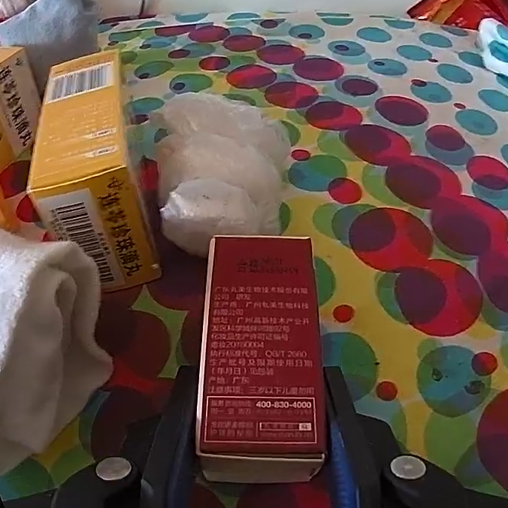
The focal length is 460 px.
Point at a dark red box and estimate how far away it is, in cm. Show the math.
Pixel: (261, 402)
Opposite edges: (201, 359), (320, 359)
Size in the image = 320 - 201 = 119 px
Physical size ≈ 2.7 cm
Depth = focal length × physical size / size in the image = 460 × 2.7 / 119 = 10.4 cm
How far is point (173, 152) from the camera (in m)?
0.144
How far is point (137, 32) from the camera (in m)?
0.298
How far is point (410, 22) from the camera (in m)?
0.297
